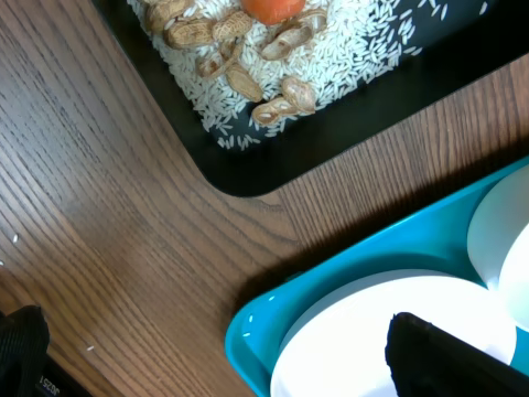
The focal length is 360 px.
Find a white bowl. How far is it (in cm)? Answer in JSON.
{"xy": [519, 226], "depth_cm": 19.3}
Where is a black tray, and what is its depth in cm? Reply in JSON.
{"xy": [473, 43], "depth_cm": 17.4}
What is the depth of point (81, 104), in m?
0.18
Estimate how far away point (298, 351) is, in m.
0.26
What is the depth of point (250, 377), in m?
0.28
